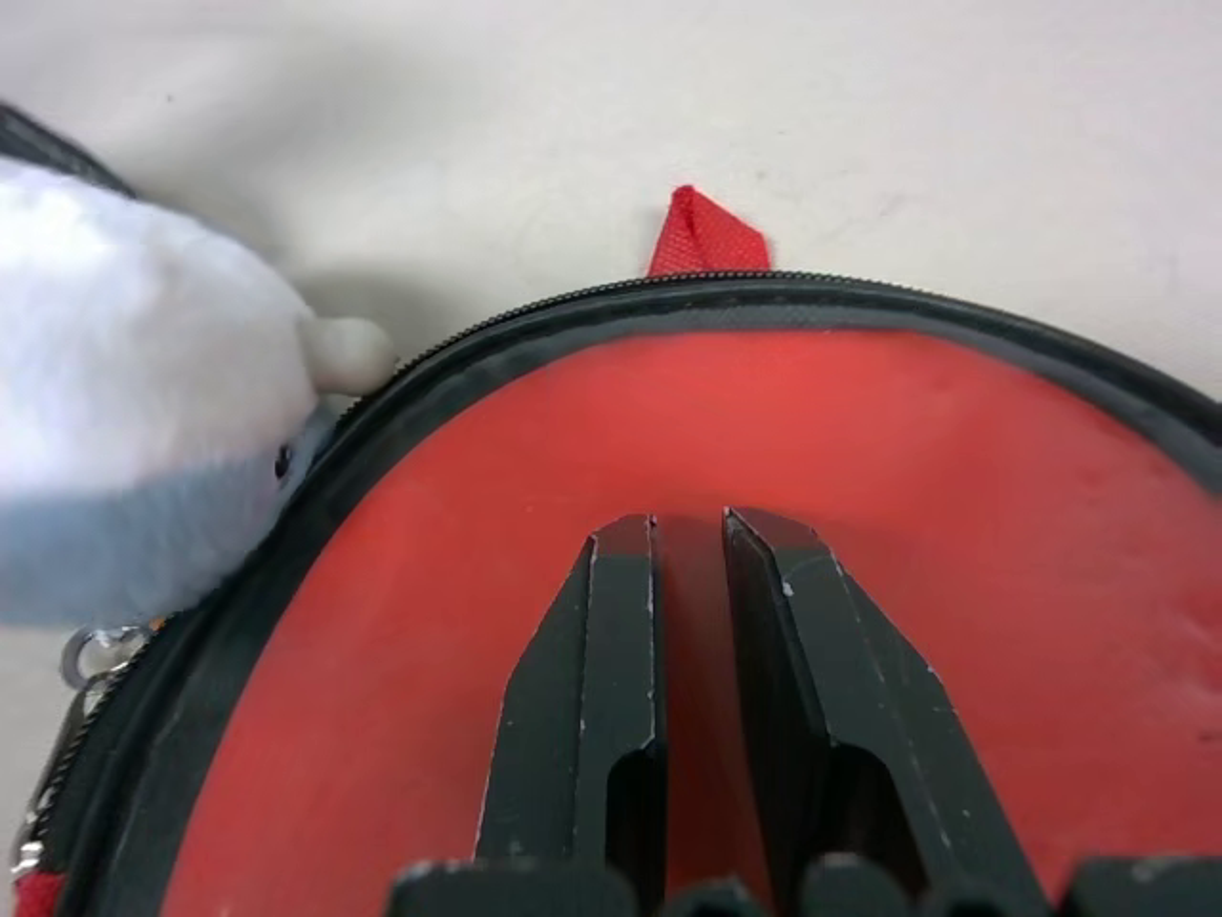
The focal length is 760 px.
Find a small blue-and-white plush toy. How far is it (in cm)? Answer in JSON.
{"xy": [167, 371], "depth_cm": 9.4}
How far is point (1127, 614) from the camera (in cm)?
9.7
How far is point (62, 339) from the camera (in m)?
0.089
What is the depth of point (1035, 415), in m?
0.112
